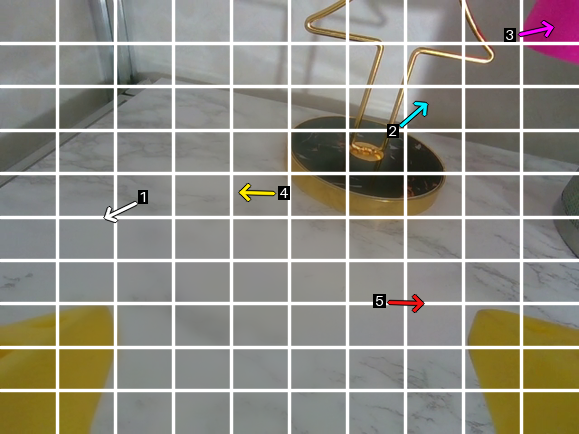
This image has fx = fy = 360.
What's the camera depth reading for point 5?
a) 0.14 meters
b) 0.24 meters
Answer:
b) 0.24 meters
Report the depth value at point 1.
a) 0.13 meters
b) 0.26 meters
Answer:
b) 0.26 meters
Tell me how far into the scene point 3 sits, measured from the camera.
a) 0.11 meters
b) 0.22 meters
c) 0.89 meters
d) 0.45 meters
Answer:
b) 0.22 meters
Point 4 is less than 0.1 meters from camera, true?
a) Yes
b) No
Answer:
b) No
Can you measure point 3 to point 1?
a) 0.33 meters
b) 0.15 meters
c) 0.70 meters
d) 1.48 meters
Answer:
a) 0.33 meters
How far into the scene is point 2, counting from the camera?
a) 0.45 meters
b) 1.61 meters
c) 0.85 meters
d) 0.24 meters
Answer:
a) 0.45 meters
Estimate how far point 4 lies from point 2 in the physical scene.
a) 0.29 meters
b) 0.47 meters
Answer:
a) 0.29 meters
